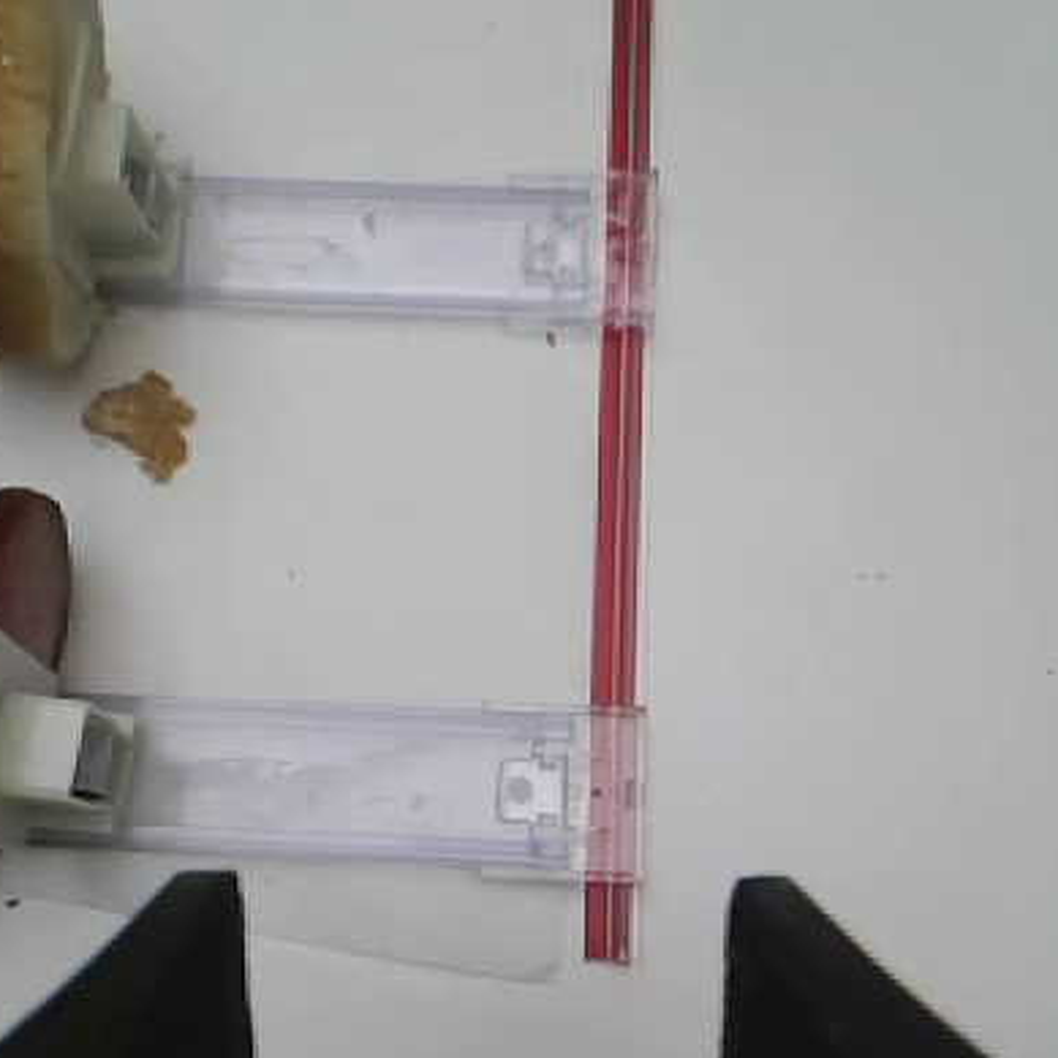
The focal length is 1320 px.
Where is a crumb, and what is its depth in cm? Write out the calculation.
Position in the image: (140, 414)
Opposite edges: (107, 389), (186, 447)
Span in pixels = √((186 − 107)² + (447 − 389)²) = 98 px
Physical span ≈ 2.4 cm
Distance = focal length × physical span / span in pixels = 1320 × 2.4 / 98 = 32.3 cm
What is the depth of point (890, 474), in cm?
31.1
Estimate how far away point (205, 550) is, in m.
0.31
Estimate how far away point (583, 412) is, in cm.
31.6
